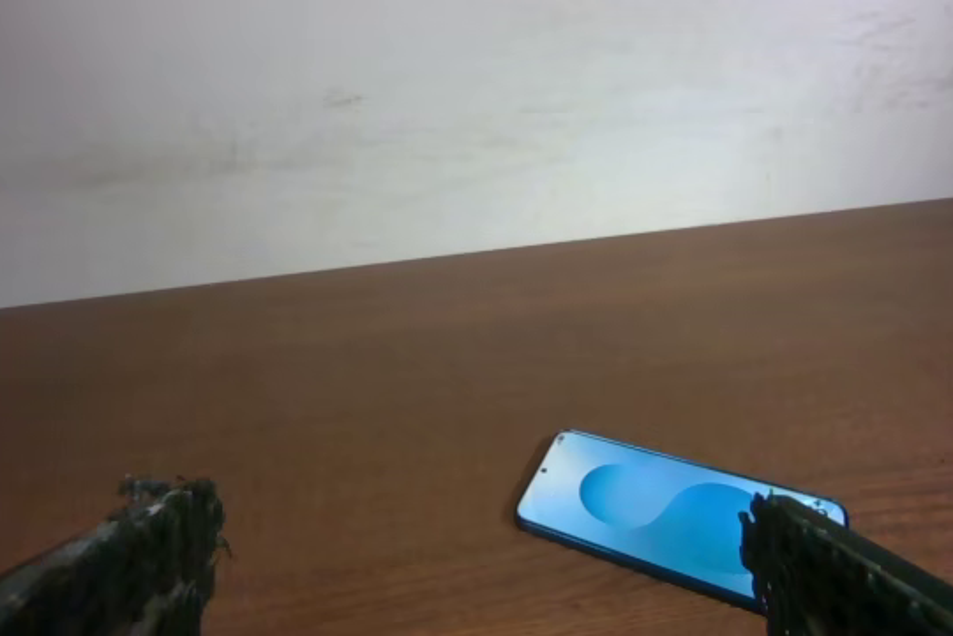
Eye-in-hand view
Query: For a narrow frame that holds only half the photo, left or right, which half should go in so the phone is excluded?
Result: left
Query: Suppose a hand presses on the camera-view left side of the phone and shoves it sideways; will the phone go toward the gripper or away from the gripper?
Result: away from the gripper
